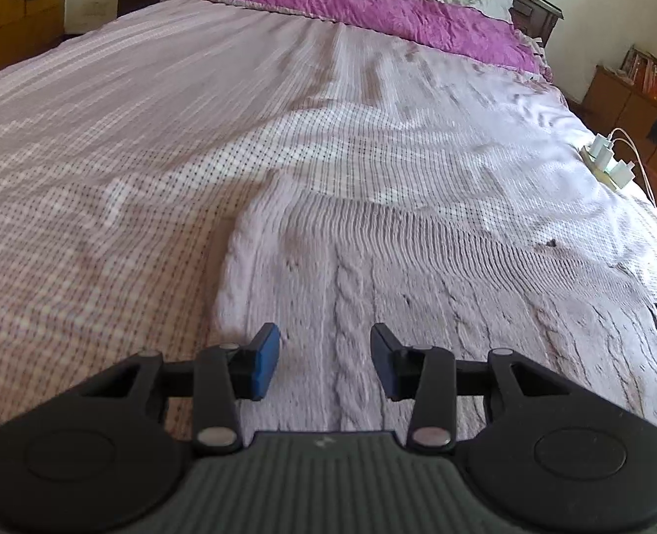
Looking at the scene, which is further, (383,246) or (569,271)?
(569,271)

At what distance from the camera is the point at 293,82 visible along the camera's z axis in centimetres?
53.7

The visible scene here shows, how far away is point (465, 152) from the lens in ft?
1.557

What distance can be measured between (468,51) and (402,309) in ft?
4.954

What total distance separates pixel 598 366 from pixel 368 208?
0.816ft

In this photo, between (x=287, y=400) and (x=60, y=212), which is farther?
(x=60, y=212)

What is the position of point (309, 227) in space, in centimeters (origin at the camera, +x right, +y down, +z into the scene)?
(-1.4, -2.9, 26.9)

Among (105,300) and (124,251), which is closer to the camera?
(105,300)

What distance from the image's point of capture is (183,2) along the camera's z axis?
0.935 m

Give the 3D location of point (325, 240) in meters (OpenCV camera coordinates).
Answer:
(-0.002, -0.019, 0.264)

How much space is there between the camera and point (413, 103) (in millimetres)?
594

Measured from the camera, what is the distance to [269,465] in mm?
55

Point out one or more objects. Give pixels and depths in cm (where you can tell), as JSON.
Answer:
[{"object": "pale pink cable-knit sweater", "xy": [418, 283]}, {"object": "purple quilt", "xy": [359, 6], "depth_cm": 114.3}, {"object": "bed", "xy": [72, 160], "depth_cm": 26.8}]

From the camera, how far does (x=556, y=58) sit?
1.763 metres

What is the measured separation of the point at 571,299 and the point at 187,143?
15.76 inches

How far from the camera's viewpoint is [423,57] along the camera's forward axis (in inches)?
39.95

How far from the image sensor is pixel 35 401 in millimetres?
133

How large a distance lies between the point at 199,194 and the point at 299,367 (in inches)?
6.55
